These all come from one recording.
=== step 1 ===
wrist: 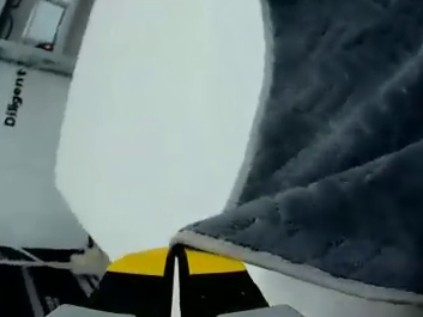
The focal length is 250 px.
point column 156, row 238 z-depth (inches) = 11
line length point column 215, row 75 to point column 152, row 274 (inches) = 8
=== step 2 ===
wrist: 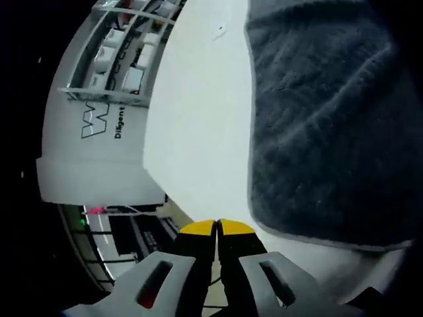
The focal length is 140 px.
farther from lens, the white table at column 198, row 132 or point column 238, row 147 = white table at column 198, row 132
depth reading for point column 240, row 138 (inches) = 8
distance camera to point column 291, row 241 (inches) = 5
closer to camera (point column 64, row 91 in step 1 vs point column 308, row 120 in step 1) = point column 308, row 120 in step 1
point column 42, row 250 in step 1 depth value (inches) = 75
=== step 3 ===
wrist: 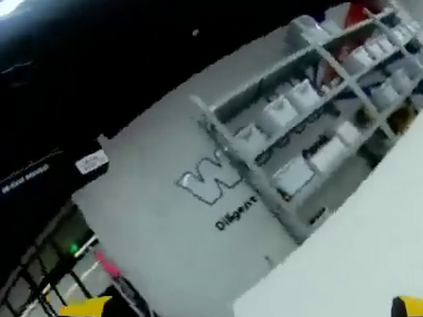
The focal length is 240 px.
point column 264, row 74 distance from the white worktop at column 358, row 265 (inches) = 82
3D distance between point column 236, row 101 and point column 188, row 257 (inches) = 65
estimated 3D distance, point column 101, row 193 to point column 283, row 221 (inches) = 80
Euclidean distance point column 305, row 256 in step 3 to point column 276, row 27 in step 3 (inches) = 138
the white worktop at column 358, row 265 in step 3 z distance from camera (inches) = 17
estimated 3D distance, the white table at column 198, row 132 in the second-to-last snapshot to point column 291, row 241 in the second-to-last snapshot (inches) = 11
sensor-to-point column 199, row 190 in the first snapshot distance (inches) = 10
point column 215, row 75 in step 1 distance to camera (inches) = 10
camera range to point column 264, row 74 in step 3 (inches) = 87
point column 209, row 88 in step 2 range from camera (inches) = 11
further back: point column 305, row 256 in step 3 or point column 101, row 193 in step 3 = point column 101, row 193 in step 3
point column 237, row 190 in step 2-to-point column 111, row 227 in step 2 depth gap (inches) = 79
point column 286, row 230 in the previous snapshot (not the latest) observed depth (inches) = 5
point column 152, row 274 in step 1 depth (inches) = 3
